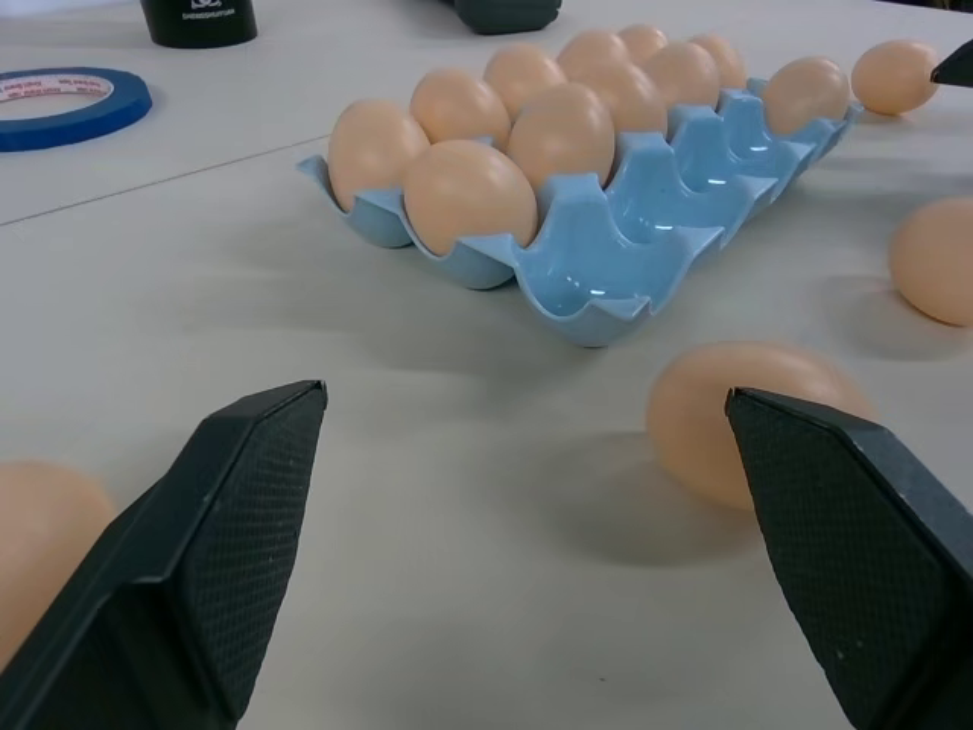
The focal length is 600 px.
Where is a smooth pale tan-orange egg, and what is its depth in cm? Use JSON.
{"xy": [890, 75], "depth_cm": 32.9}
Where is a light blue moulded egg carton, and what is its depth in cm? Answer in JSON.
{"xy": [613, 251], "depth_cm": 19.2}
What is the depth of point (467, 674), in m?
0.107
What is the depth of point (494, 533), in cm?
13.1
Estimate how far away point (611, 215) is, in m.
0.194
